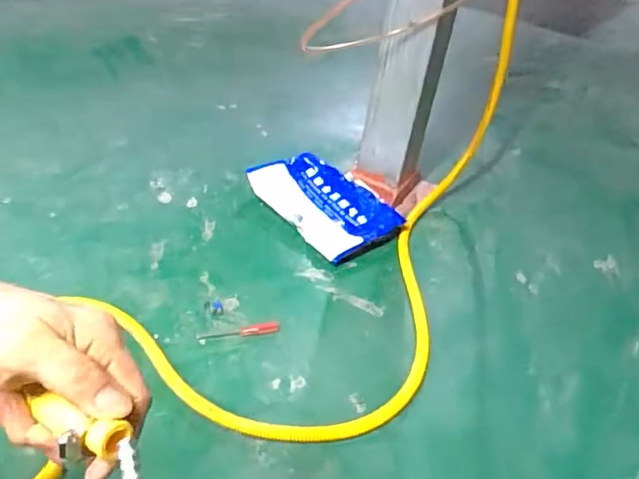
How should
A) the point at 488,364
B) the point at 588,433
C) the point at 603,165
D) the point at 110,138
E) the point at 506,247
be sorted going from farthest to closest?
the point at 603,165 > the point at 110,138 > the point at 506,247 > the point at 488,364 > the point at 588,433

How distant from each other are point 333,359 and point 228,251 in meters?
0.282

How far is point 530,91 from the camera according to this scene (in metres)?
1.824

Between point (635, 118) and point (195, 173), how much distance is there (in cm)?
139.3

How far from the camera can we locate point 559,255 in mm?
1103

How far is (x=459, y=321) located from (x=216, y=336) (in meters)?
0.404

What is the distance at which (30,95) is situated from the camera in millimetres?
1359

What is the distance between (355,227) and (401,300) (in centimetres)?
17.6

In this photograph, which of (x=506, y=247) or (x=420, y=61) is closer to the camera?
(x=420, y=61)

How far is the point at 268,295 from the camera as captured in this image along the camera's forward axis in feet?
2.958

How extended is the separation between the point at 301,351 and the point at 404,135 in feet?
1.661

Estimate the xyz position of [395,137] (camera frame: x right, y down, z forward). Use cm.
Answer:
(15.2, -20.5, 110.7)

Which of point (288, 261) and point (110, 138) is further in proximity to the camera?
point (110, 138)

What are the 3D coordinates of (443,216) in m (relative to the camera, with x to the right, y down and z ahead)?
(0.258, -0.047, 1.157)

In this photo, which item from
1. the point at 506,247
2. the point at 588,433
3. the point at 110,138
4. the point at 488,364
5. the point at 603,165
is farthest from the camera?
the point at 603,165

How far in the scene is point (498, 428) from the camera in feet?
2.465

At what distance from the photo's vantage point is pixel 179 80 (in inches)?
60.47

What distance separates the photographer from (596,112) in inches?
69.28

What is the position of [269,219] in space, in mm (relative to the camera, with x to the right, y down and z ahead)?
(-97, -38, 1055)

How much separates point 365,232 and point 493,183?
1.464ft

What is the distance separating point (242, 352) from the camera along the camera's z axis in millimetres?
800

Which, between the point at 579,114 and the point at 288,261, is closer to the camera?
the point at 288,261

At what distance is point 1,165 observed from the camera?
117.5 cm
